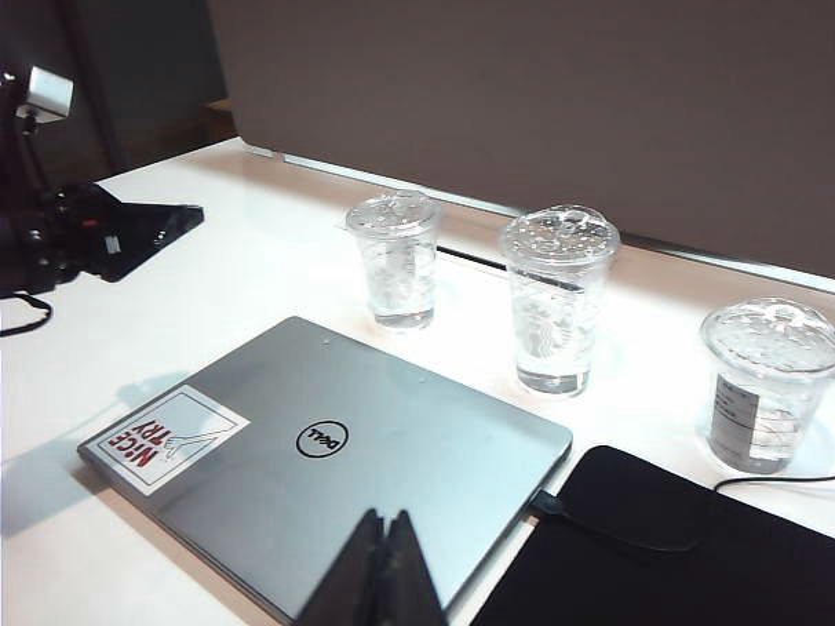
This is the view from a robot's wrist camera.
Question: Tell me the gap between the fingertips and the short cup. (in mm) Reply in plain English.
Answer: The Euclidean distance from the gripper fingertips to the short cup is 386 mm.

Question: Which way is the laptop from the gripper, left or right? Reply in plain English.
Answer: Measured against the claw, the laptop lies left.

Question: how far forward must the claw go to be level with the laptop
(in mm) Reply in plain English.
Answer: Looking down the gripper's axis, the fingertips are behind the laptop by 283 mm.

